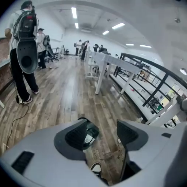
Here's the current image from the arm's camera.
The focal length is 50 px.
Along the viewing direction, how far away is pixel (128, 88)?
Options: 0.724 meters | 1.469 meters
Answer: 1.469 meters
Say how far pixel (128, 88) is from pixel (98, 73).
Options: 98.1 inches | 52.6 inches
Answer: 52.6 inches
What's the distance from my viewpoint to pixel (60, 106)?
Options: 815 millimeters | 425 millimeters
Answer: 815 millimeters
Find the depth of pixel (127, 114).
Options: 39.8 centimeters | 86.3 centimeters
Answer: 86.3 centimeters
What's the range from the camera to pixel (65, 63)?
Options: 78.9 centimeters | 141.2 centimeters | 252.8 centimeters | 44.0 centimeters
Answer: 252.8 centimeters
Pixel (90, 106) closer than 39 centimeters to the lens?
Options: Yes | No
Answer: No
